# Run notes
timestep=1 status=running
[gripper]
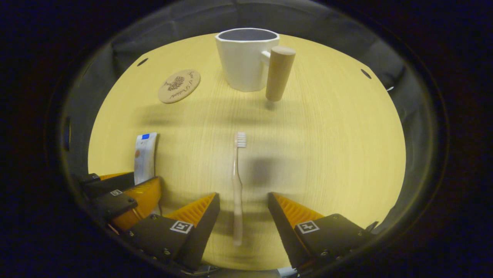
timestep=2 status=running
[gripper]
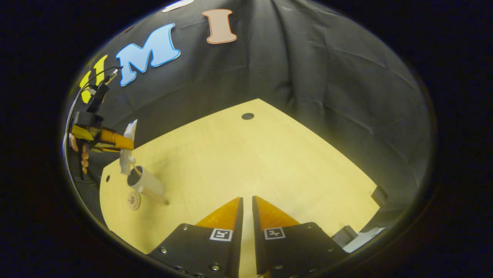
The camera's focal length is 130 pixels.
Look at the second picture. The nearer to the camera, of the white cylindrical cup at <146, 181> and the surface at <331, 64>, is the white cylindrical cup at <146, 181>.
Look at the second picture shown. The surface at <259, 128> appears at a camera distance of 44.2 cm.
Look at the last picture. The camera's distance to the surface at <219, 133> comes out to 45.6 cm.
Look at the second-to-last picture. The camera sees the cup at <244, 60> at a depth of 11.5 cm.
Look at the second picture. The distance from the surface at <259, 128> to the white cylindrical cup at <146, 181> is 40.8 cm.
